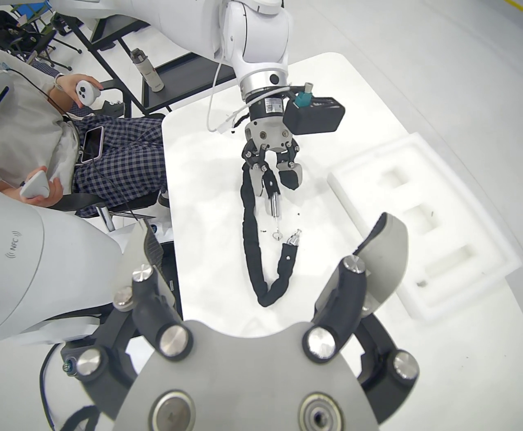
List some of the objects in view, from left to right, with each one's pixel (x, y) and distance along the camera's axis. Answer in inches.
- smartphone: [92, 149]; 27.0 in
- white water bottle: [144, 65]; 37.3 in
- black metal cart: [188, 75]; 42.1 in
- white foam tray: [457, 253]; 12.0 in

